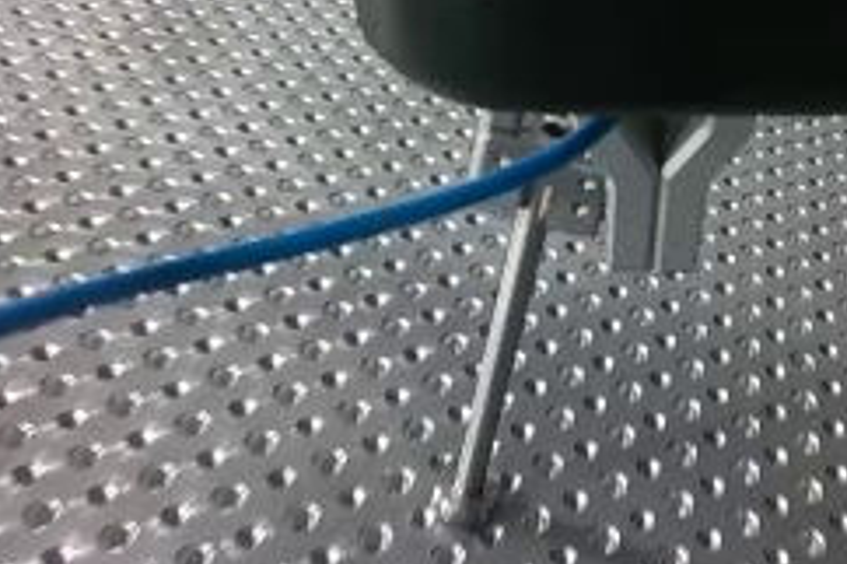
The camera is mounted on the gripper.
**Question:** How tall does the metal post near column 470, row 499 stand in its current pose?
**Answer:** It's 10.1 centimeters tall.

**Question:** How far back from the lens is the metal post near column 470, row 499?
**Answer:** Roughly 29.2 centimeters.

